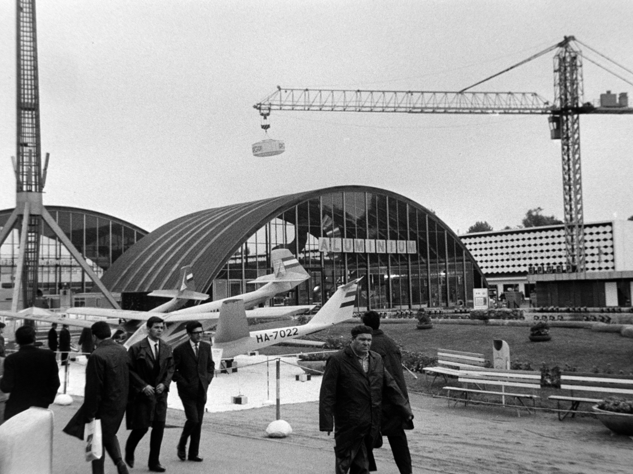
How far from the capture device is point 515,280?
7901 centimetres

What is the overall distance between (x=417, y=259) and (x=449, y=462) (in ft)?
143

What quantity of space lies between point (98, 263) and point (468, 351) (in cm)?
4191

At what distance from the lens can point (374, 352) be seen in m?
7.02

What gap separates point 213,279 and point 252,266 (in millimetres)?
3433

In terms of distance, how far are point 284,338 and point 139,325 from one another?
5.82 m

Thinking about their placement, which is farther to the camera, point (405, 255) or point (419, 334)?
point (405, 255)

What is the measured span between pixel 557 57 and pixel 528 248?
1015 inches

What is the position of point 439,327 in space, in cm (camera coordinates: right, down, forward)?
(586, 433, 3026)

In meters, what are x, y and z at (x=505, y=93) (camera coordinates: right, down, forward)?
(21.26, -16.11, 71.06)

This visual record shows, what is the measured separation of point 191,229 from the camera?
167 feet

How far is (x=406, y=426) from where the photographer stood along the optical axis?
709cm

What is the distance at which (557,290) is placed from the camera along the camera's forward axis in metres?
37.3

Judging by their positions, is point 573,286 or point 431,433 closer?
point 431,433

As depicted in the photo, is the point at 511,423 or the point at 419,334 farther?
the point at 419,334

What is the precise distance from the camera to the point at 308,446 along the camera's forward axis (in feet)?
30.1

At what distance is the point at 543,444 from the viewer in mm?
9661

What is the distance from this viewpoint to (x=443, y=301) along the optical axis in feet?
172

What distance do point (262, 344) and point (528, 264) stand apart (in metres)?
64.1

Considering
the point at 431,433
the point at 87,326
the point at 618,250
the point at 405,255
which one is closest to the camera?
the point at 431,433

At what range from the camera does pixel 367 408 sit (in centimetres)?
669

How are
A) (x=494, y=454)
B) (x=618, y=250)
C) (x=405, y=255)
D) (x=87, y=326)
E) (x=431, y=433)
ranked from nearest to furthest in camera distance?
1. (x=494, y=454)
2. (x=431, y=433)
3. (x=87, y=326)
4. (x=405, y=255)
5. (x=618, y=250)

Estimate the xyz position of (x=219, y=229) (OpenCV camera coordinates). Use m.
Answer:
(-6.93, -0.51, 45.53)
